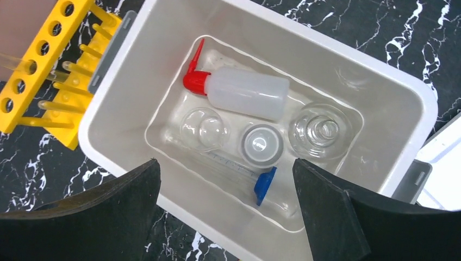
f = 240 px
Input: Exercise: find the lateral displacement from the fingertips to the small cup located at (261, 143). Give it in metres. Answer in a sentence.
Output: The lateral offset of the small cup located at (261, 143) from the gripper fingertips is 0.055 m to the right.
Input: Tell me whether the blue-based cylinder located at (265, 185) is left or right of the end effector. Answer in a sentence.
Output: To line up with the blue-based cylinder located at (265, 185), the gripper must shift right.
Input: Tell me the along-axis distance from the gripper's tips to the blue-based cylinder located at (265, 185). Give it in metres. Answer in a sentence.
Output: The forward distance from the fingertips along the tool axis to the blue-based cylinder located at (265, 185) is 0.066 m.
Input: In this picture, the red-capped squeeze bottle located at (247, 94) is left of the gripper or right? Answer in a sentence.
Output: The side of the gripper that the red-capped squeeze bottle located at (247, 94) is on is the right.
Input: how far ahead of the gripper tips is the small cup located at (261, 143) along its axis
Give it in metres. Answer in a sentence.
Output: The along-axis distance from the fingertips to the small cup located at (261, 143) works out to 0.128 m.
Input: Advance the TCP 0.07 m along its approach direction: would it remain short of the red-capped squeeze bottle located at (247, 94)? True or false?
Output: true
